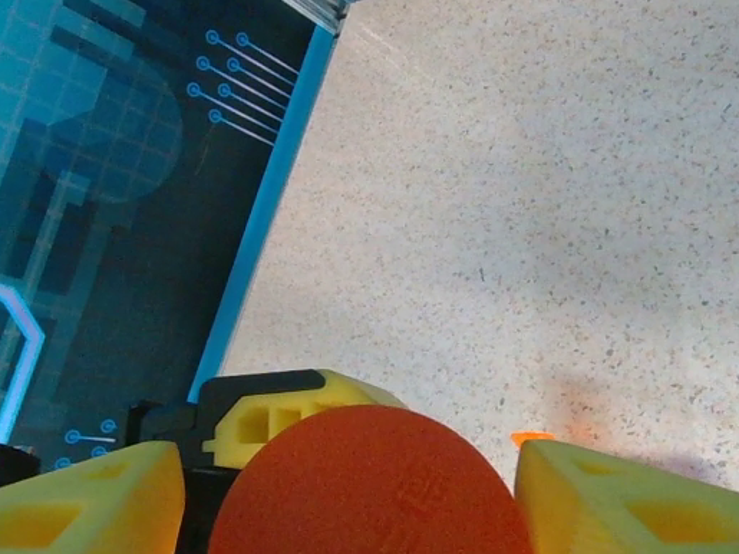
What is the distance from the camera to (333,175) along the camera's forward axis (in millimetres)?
652

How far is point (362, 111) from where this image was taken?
25.45 inches

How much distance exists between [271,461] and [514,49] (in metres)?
0.497

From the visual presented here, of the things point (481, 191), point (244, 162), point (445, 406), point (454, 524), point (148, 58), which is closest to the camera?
point (454, 524)

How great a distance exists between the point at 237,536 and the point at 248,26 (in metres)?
0.770

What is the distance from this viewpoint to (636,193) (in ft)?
1.278

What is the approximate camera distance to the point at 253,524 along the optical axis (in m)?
0.084

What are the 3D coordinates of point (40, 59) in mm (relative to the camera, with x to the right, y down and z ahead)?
(-363, -240, 591)

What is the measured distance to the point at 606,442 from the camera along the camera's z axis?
36.0 centimetres

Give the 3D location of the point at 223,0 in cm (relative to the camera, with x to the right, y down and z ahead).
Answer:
(-19.1, -36.0, 71.0)

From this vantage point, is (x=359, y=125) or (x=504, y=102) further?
(x=359, y=125)

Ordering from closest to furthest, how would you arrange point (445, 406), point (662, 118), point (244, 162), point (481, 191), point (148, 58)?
point (662, 118) < point (445, 406) < point (481, 191) < point (148, 58) < point (244, 162)

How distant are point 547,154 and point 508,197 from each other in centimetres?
4.5

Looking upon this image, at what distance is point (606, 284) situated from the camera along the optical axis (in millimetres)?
387

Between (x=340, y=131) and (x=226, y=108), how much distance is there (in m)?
0.181

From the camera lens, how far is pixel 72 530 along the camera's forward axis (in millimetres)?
62

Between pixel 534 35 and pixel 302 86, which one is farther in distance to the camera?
pixel 302 86

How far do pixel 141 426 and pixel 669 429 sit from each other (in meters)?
0.299

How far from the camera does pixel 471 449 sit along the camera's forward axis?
90 mm

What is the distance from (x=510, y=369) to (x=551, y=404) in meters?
0.041

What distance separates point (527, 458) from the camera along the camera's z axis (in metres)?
0.091

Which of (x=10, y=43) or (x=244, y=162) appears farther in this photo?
(x=244, y=162)

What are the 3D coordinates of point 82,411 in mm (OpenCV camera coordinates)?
(-359, 168, 685)
